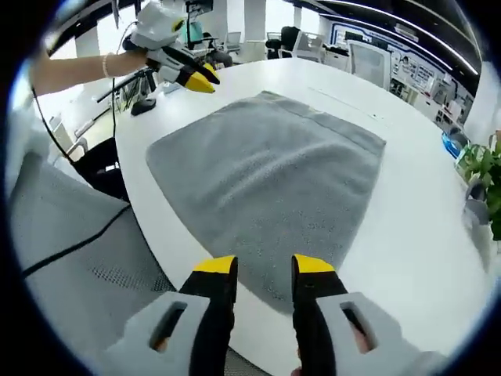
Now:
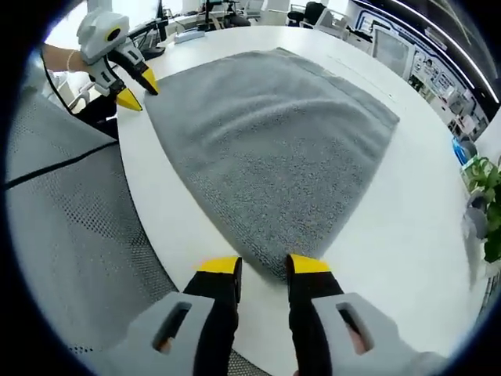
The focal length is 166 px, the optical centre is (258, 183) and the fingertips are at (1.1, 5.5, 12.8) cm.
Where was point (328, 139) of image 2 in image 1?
[321, 189]
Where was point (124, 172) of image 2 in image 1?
[141, 231]
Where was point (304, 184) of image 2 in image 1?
[304, 234]
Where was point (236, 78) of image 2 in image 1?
[229, 136]
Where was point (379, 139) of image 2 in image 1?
[368, 172]
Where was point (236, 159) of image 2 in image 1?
[244, 222]
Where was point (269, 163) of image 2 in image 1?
[272, 221]
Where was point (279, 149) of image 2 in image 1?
[279, 207]
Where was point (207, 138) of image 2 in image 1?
[215, 206]
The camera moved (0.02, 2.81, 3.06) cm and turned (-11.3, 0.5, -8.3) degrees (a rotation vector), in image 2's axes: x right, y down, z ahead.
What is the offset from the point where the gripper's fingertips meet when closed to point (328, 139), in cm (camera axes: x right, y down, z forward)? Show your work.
In image 1: (321, 189)
Lens distortion: too large to triangulate
Depth by eye ≈ 17.9 cm
Right of the camera ≈ 8.2 cm
Down from the camera ≈ -5.1 cm
Offset = (right, down, depth) - fingertips = (8.2, -5.1, 17.9) - (1.1, 5.5, 12.8) = (7.1, -10.6, 5.1) cm
Is that point where the fingertips would close? no
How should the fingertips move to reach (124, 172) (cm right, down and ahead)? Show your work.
In image 1: (141, 231)
Lens distortion: too large to triangulate
Depth by eye ≈ 14.6 cm
Right of the camera ≈ -15.7 cm
Down from the camera ≈ -1.2 cm
Offset = (right, down, depth) - fingertips = (-15.7, -1.2, 14.6) - (1.1, 5.5, 12.8) = (-16.8, -6.7, 1.8) cm
Is that point where the fingertips would close? no
